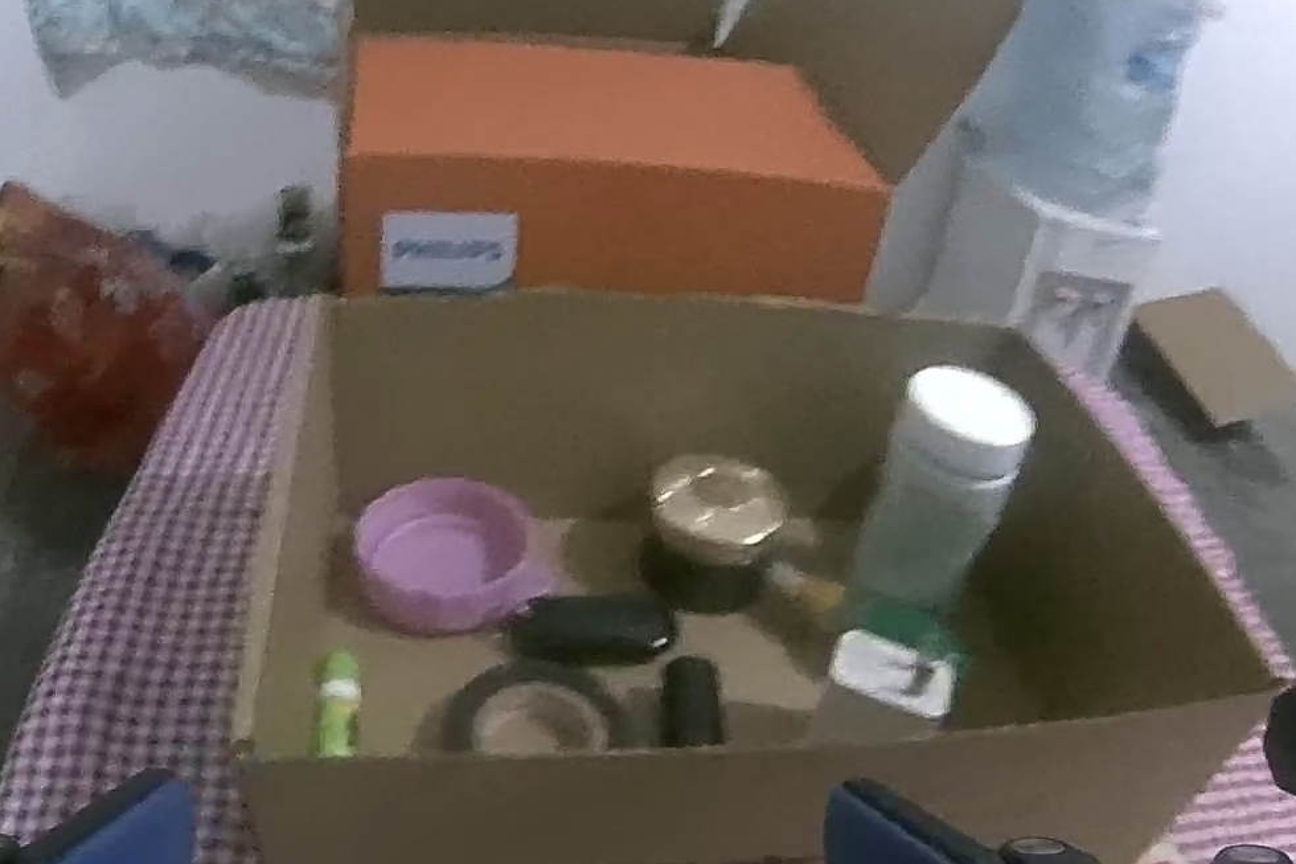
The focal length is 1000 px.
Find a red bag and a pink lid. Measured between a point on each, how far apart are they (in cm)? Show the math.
Red bag: pixel (58, 315), depth ≈ 94.0 cm
Pink lid: pixel (441, 552), depth ≈ 41.3 cm
Difference in the image plane ≈ 50.5 cm
Depth difference = 94.0 - 41.3 = 52.7 cm
Straight-line distance = sqrt(difference in the image plane^2 + depth difference^2) = sqrt(50.5^2 + 52.7^2) = 73.0 cm
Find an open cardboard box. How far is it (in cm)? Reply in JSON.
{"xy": [640, 843], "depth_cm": 24.7}
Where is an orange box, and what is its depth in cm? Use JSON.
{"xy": [598, 170], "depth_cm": 67.5}
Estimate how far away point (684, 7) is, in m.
0.964
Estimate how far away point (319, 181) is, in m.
1.398
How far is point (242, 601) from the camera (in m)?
0.402
